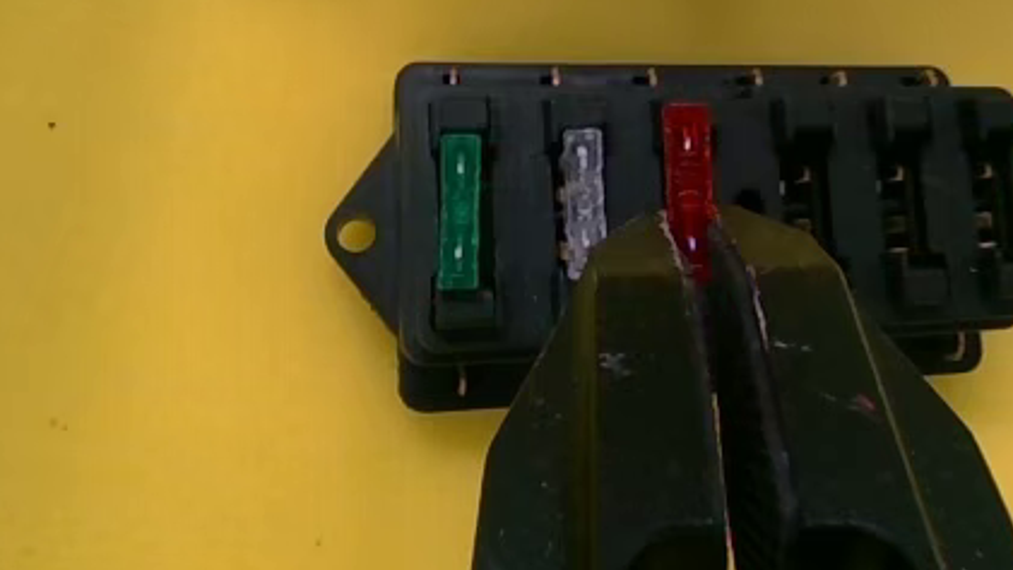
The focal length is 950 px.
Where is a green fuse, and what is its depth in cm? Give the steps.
Pixel: (458, 147)
Edge pixels: (457, 290), (462, 134)
Apparent size = √((462 - 457)² + (290 - 134)²) = 156 px
Real size ≈ 1.9 cm
Distance from the camera = focal length × real size / apparent size = 950 × 1.9 / 156 = 11.6 cm
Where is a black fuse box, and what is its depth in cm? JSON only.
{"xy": [898, 162], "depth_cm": 13.5}
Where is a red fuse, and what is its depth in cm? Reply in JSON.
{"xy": [684, 123], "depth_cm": 10.6}
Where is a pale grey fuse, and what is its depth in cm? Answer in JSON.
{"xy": [583, 159], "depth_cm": 12.2}
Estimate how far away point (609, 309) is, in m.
0.073
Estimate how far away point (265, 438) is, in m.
0.121
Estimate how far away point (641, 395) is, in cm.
6.5
